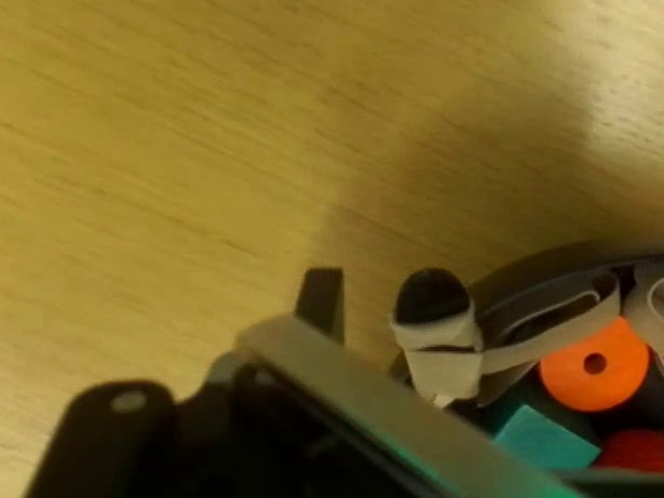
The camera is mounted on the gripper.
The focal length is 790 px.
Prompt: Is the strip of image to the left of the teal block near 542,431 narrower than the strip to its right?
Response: no

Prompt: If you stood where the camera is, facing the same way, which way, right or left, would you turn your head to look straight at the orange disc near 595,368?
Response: right

